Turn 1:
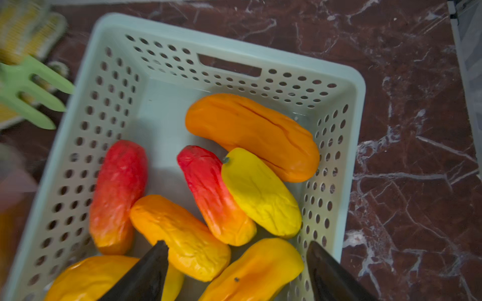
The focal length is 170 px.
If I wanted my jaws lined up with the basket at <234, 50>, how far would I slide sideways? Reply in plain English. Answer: 3 mm left to line up with the basket at <234, 50>.
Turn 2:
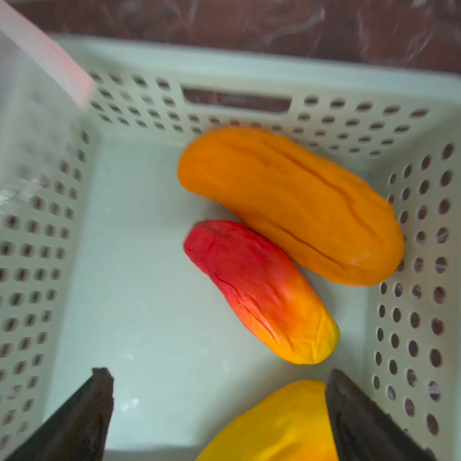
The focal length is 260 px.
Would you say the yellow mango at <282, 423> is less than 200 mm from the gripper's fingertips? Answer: yes
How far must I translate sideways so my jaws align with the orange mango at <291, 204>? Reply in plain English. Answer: 44 mm right or so.
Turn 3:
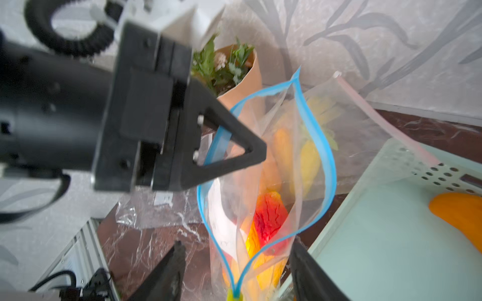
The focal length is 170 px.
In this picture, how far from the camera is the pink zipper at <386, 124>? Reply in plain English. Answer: It's 295 mm away.
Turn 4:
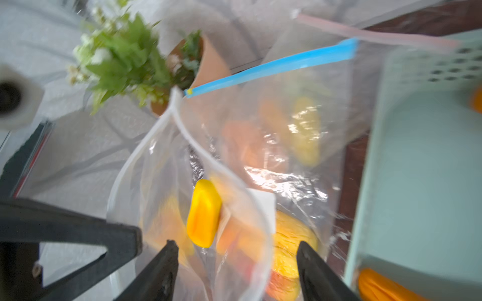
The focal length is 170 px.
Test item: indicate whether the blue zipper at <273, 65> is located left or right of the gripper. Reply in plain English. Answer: I'm going with right.
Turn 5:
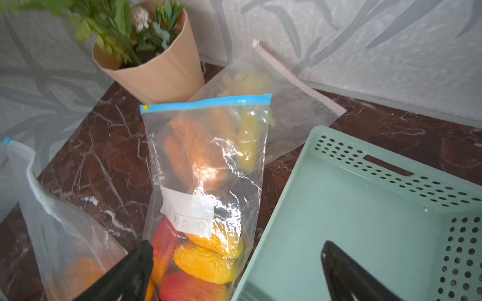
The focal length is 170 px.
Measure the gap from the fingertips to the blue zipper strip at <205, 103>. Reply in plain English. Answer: About 211 mm.
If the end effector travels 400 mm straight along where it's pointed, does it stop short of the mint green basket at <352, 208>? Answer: no
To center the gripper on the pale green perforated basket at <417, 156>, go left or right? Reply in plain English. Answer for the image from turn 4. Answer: It's right for the pale green perforated basket at <417, 156>.
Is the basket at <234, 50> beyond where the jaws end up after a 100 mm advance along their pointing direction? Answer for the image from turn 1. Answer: yes
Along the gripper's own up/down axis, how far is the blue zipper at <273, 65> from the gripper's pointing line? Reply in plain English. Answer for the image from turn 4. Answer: Jog 84 mm up.
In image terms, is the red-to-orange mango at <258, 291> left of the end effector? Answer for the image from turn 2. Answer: no
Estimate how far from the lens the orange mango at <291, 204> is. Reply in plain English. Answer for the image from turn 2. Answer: It's about 155 mm away.
